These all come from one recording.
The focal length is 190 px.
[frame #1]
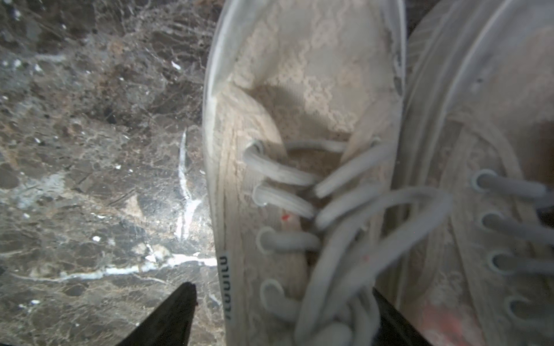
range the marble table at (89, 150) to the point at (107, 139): 1.5 centimeters.
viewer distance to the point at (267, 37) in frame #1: 7.9 centimeters.
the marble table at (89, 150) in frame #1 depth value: 12.9 centimeters.
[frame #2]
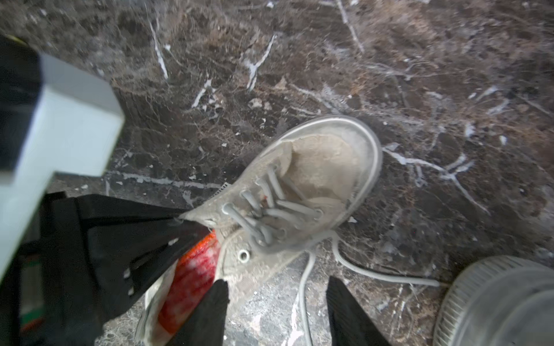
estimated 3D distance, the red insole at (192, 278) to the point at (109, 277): 6.3 centimeters.
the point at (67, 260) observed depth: 9.0 centimeters.
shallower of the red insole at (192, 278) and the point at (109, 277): The point at (109, 277).
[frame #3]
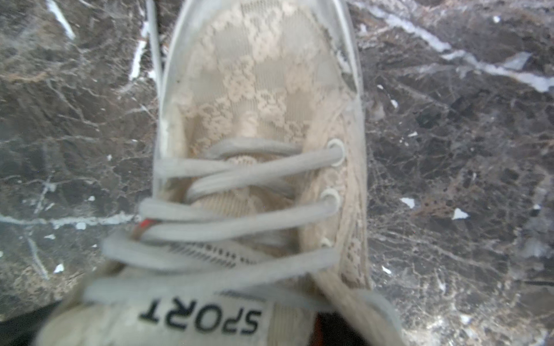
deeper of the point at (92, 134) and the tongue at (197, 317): The point at (92, 134).
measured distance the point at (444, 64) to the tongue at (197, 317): 16.1 centimeters.
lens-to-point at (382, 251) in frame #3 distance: 11.7 centimeters.
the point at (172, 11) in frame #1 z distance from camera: 11.6 centimeters.
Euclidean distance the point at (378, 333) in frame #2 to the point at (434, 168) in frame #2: 19.5 centimeters.
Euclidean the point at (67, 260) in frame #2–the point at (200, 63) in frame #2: 23.1 centimeters.
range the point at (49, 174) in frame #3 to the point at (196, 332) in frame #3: 18.0 centimeters.
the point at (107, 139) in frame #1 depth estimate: 12.8 centimeters.
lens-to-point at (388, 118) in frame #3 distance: 11.5 centimeters.
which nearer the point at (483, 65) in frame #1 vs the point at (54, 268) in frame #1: The point at (483, 65) in frame #1.
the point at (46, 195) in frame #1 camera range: 13.4 centimeters.
